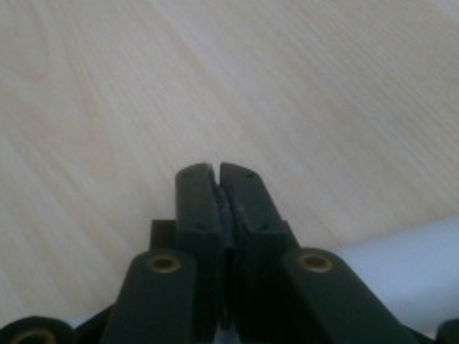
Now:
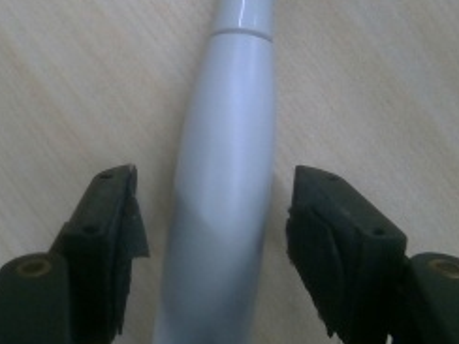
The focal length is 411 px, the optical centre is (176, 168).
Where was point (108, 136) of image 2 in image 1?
[333, 193]
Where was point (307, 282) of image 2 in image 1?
on the gripper
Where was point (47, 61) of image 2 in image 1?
[275, 127]
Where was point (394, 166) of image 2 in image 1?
out of view
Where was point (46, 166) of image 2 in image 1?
hidden
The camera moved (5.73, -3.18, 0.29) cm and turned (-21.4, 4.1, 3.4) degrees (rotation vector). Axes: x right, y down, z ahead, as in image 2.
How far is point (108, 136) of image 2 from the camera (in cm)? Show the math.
Match in image 1: (333, 193)
Lens distortion: small
Corrected for the turn = (333, 193) rotated by (21.4, -4.1, -3.4) degrees = (304, 27)
Disparity in x = 304 - 108 = 196 px
Pixels from centre = 304 - 176 = 128 px
Depth = (focal length * move right - pixels from centre * move ahead) / disparity = (411 * 5.73 - 128 * 0.29) / 196 = (2355.03 - 37.12) / 196 = 2317.91 / 196 = 11.8 cm
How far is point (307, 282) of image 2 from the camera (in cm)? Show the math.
Match in image 1: it moves with the camera, so can't triangulate
Estimated depth ≈ 8.6 cm
